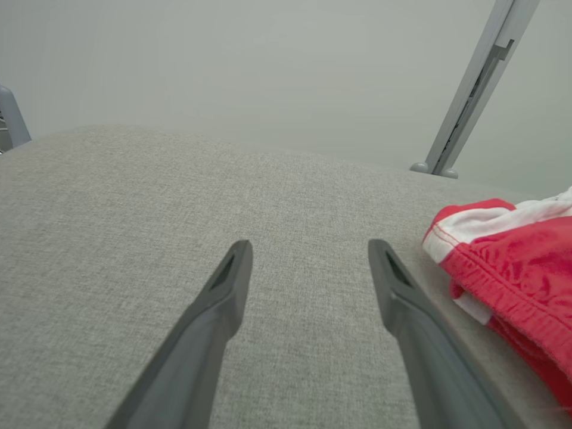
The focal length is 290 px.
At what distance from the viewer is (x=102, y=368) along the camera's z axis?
0.417 feet

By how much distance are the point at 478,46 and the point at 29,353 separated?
0.719m

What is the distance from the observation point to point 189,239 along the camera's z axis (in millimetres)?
193

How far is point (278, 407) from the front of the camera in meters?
0.117

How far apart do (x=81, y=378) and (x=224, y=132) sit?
0.631 meters

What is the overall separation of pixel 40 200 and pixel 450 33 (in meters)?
0.647

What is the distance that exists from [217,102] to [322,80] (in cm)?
23.2

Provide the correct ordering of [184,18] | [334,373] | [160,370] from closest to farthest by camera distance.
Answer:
[160,370]
[334,373]
[184,18]

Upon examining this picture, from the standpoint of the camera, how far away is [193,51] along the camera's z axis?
608mm

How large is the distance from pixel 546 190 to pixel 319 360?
818 millimetres

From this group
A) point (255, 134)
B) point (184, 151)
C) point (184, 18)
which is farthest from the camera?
point (255, 134)

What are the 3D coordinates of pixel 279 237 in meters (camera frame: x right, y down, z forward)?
(-0.004, 0.016, 0.201)

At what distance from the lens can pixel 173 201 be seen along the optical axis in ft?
0.746

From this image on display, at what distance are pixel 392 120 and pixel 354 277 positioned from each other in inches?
21.30

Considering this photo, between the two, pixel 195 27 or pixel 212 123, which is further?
pixel 212 123

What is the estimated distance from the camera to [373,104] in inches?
23.90

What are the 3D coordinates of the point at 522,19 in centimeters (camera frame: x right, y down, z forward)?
(42.3, -35.3, 47.5)

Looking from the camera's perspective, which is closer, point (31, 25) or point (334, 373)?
point (334, 373)

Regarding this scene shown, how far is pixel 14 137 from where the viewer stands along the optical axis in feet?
2.552

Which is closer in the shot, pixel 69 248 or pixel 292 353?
pixel 292 353

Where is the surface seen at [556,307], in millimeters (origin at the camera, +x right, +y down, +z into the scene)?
(120, 41, 112)

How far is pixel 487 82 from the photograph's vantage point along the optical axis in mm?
544

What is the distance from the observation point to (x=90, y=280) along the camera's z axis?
16.3cm
